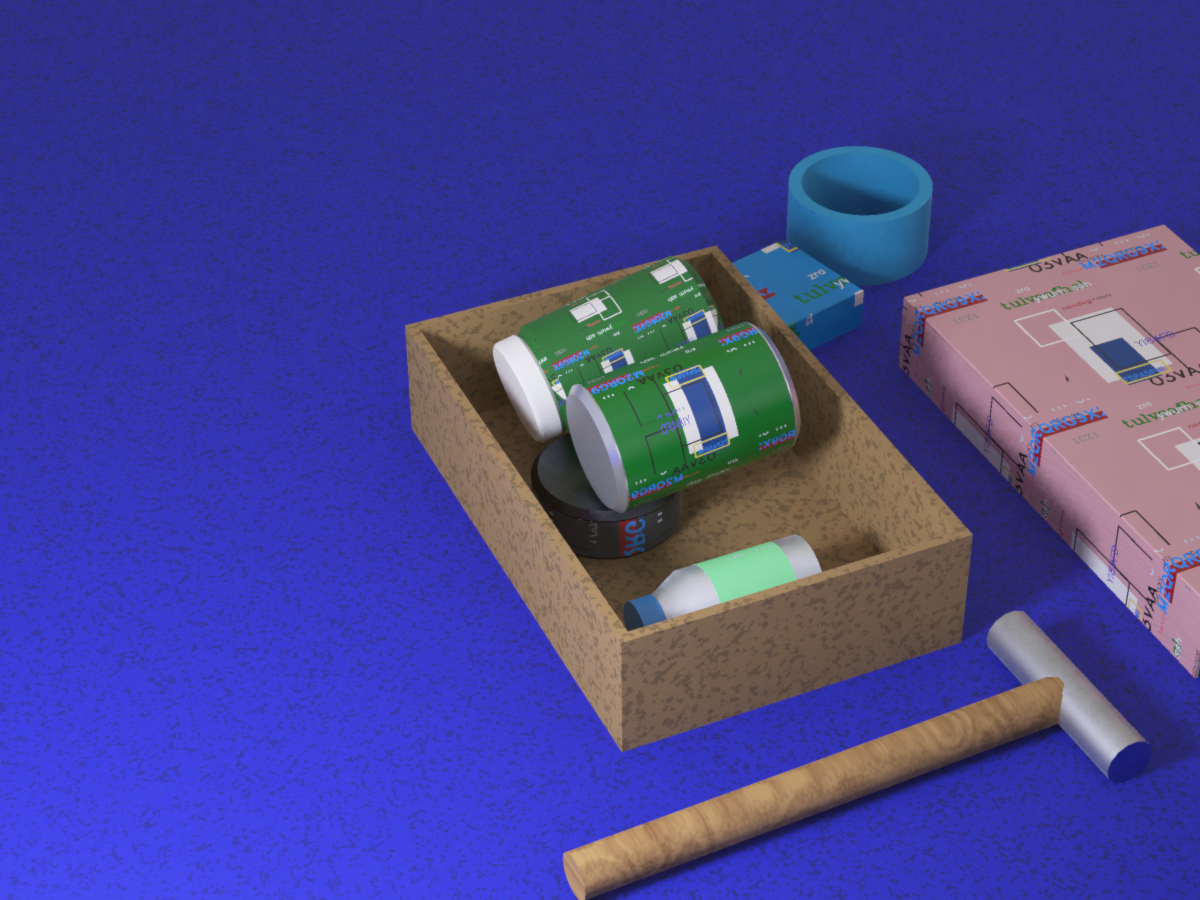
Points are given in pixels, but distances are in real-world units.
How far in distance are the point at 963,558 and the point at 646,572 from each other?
18.3 cm

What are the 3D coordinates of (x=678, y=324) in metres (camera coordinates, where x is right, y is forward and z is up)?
(0.044, 1.458, 0.071)

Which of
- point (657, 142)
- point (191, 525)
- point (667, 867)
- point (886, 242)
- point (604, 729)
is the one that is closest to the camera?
point (667, 867)

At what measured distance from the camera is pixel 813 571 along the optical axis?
136.1 centimetres

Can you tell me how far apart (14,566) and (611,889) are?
0.42 metres

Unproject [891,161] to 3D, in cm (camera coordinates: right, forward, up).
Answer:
(19.0, 168.2, 18.8)

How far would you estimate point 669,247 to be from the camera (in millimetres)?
1687

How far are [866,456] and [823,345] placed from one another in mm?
195

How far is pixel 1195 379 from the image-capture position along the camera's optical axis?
4.855 feet

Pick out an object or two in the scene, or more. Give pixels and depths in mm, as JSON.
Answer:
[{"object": "jar", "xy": [601, 339], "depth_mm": 1450}, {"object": "can", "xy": [683, 416], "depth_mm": 1369}]

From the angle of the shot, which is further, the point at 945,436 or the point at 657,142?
the point at 657,142

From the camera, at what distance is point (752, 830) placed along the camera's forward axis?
1254 millimetres

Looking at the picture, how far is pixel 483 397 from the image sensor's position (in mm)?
1535

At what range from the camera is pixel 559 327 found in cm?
145.5

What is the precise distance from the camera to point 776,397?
1383 millimetres

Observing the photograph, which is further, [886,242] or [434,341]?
[886,242]

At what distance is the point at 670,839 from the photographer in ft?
4.06

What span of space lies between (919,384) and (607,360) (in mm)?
219
